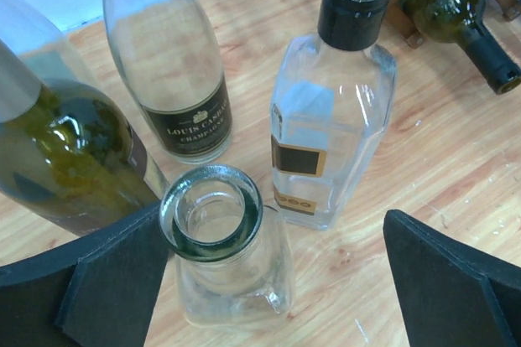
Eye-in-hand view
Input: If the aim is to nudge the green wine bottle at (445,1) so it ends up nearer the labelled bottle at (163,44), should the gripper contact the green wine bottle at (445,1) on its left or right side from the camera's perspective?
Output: right
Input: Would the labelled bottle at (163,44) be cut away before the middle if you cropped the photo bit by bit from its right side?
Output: no
